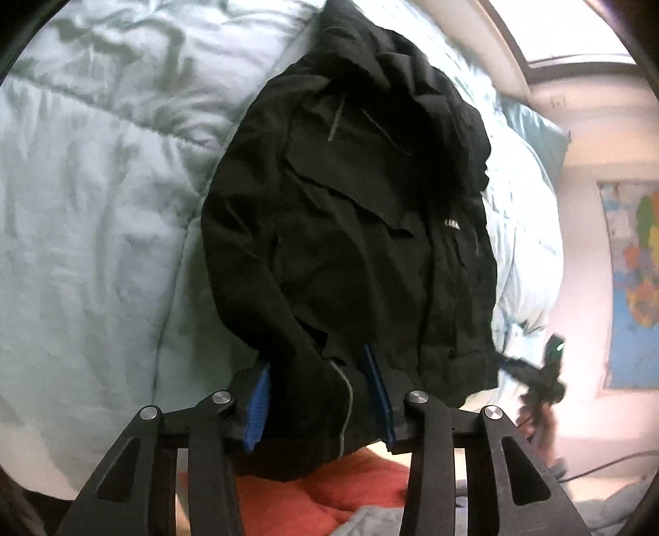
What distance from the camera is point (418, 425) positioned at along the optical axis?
6.8 centimetres

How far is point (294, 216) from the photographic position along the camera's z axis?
18.8 centimetres

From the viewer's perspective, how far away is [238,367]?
0.530 feet

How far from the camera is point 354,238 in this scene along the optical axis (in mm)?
217

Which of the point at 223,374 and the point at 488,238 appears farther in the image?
the point at 488,238

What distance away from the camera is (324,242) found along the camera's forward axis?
199 mm

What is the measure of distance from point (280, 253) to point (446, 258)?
244 mm

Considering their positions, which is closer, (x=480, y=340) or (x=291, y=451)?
(x=291, y=451)

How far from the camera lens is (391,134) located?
0.27 meters

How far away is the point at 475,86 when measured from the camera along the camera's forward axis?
1.907ft

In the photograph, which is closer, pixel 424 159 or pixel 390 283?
pixel 390 283

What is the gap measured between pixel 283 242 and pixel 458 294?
0.28 metres

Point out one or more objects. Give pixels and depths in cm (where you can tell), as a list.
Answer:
- black jacket (350, 231): 21.7 cm
- bed (103, 206)

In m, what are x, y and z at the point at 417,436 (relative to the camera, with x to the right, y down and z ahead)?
(0.028, 0.047, 0.064)

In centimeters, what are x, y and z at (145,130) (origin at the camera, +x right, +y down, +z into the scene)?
(-12.8, -10.8, 12.4)

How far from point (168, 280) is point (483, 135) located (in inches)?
19.89

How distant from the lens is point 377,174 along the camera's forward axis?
0.836 ft

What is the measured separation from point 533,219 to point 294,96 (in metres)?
0.82
